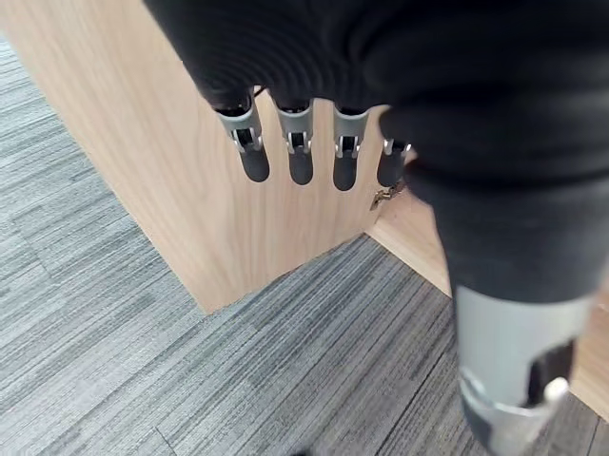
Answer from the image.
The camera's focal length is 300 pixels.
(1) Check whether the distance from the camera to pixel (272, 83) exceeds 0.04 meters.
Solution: Yep
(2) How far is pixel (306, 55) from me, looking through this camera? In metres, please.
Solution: 0.07 meters
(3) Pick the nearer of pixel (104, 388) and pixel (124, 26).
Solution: Pixel (124, 26)
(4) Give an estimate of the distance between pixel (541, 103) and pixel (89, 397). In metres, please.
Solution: 0.57 meters
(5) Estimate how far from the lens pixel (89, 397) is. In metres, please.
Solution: 0.42 meters
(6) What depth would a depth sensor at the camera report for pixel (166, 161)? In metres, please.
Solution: 0.25 meters
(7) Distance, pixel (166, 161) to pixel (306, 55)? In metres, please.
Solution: 0.22 meters
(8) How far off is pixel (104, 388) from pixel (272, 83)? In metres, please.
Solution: 0.52 meters
